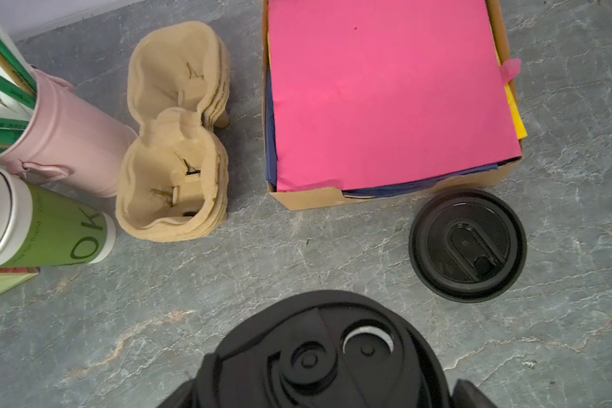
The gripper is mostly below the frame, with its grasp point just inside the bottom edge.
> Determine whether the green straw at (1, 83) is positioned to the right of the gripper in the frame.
No
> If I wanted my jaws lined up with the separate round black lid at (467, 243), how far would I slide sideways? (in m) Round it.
The horizontal offset in the image from the tool tip to the separate round black lid at (467, 243) is 0.12 metres to the right.
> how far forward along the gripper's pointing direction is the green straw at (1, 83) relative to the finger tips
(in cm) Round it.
The approach-axis offset between the TCP and the green straw at (1, 83) is 18 centimetres.
